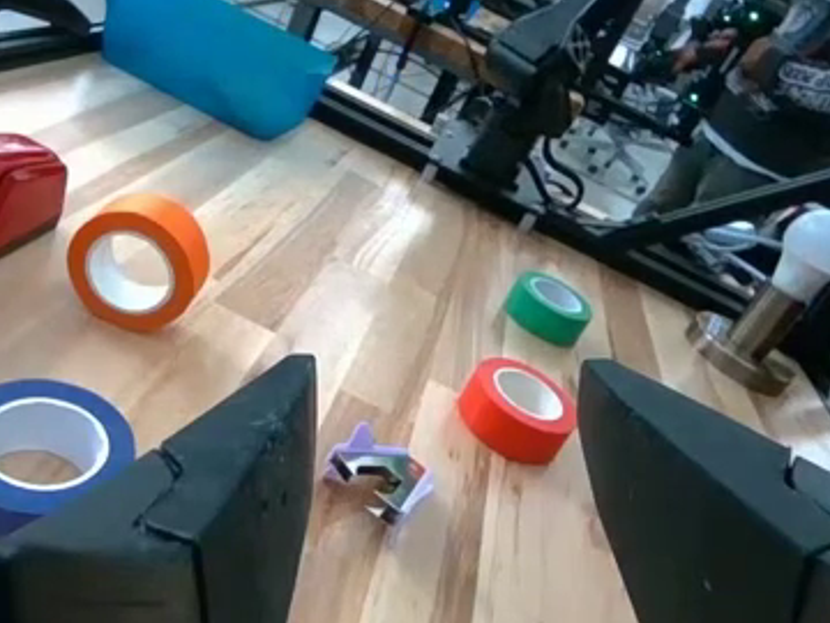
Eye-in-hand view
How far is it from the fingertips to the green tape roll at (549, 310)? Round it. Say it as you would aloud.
Forty-five centimetres.

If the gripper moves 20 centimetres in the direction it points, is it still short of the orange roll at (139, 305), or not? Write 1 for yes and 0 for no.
1

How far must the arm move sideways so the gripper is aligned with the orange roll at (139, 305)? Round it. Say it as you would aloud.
Thirteen centimetres to the left.

